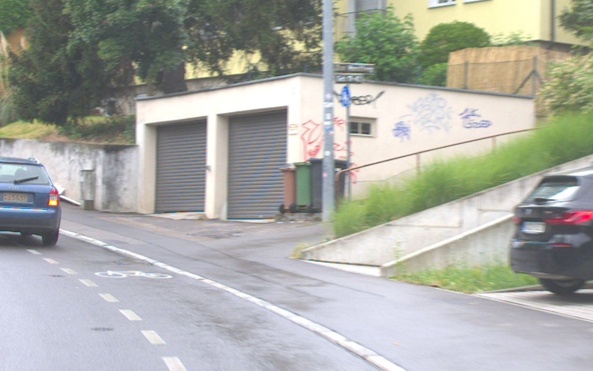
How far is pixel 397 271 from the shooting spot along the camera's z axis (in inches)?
875

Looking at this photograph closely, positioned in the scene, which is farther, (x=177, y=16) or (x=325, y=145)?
(x=177, y=16)

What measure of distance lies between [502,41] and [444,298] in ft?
82.0

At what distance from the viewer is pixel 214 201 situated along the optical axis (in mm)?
37386

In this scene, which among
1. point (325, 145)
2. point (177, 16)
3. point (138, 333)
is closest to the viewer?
point (138, 333)

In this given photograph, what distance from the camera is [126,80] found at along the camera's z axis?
44948mm

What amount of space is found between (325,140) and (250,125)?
120 inches

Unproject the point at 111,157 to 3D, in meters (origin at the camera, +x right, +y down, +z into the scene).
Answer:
(-4.42, -0.66, 39.56)

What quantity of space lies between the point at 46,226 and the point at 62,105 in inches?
741

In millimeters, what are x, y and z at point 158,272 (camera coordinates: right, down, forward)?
(-1843, 1150, 22027)

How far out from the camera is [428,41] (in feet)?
140

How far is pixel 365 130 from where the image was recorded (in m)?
38.4

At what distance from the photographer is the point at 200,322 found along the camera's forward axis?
15.6 metres

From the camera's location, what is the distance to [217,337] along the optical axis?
1437 cm

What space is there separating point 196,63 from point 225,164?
1145 centimetres

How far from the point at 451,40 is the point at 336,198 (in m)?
12.4

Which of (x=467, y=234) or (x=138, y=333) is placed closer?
(x=138, y=333)

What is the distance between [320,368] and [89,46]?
31.1m

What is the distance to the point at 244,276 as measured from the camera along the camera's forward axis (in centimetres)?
2135

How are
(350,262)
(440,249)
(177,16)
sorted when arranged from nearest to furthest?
(440,249), (350,262), (177,16)

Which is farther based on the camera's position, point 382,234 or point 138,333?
point 382,234

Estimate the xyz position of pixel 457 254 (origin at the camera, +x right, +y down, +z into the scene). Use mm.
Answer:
(2185, 928, 22333)

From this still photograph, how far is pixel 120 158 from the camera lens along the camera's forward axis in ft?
128
